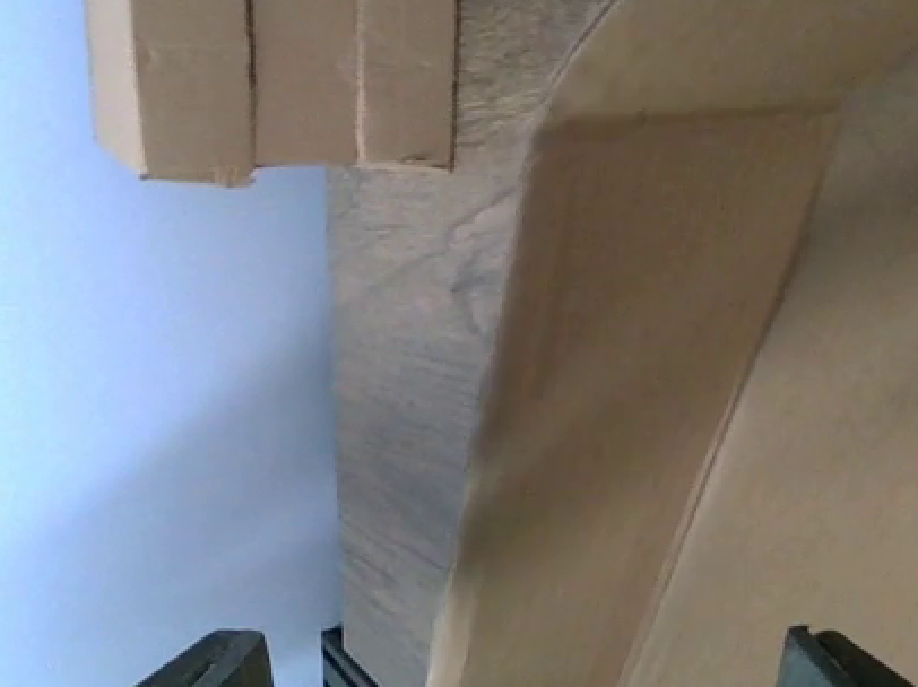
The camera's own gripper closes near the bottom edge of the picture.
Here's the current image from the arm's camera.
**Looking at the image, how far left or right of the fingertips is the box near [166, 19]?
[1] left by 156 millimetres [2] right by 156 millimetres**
1

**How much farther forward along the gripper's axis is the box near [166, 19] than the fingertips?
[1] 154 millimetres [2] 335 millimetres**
2

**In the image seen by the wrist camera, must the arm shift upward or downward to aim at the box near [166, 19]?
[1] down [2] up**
2

